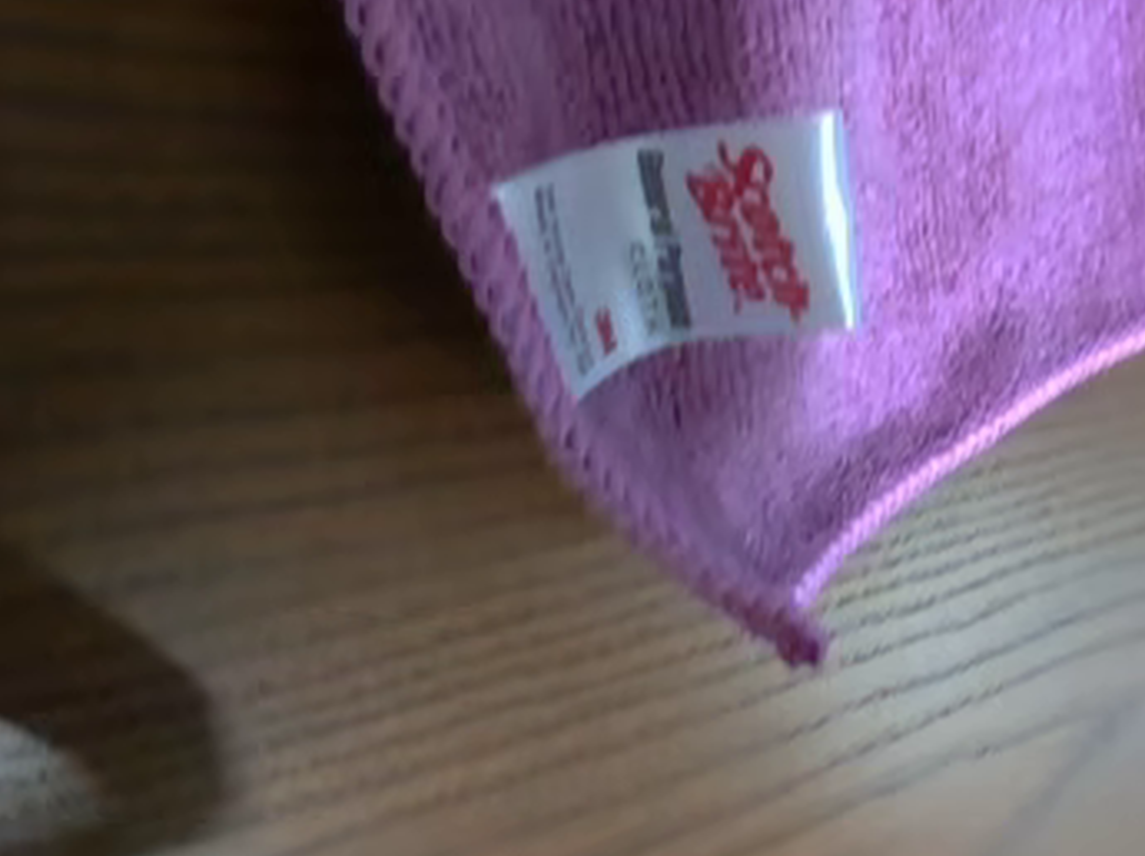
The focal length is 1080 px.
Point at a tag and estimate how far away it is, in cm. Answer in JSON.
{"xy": [678, 223], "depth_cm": 10.1}
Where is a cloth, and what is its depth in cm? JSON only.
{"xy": [1116, 121], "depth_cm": 16.0}
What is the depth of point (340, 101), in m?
0.092
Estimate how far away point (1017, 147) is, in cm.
15.1
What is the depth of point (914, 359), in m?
0.147
